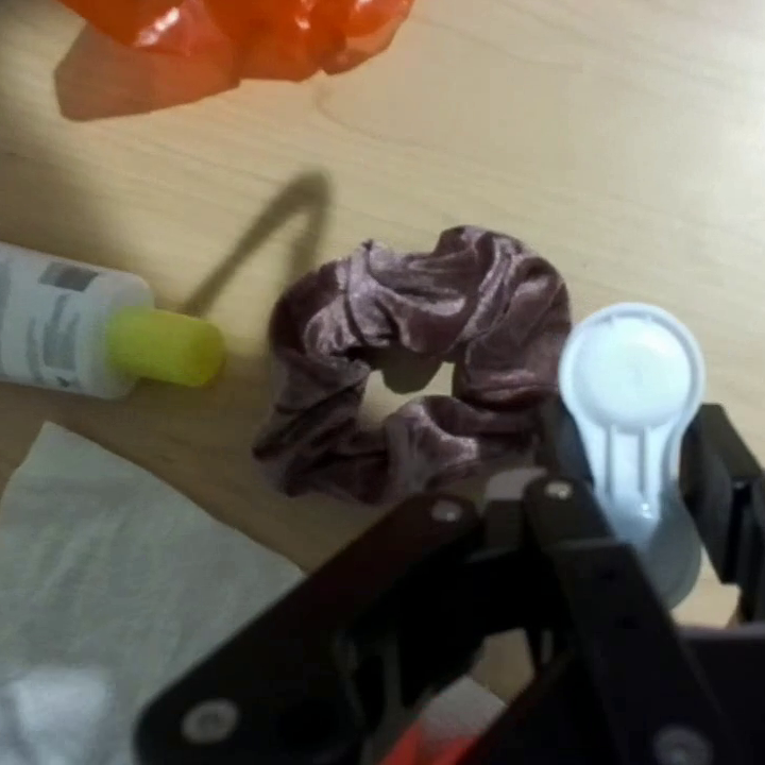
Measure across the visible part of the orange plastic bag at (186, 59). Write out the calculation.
True span ≈ 10.5 cm
Edges: (64, 59), (366, 59)
Apparent span = 366 - 64 = 302 px
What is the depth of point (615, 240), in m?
0.247
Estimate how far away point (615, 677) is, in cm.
7.8
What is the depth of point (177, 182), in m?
0.262
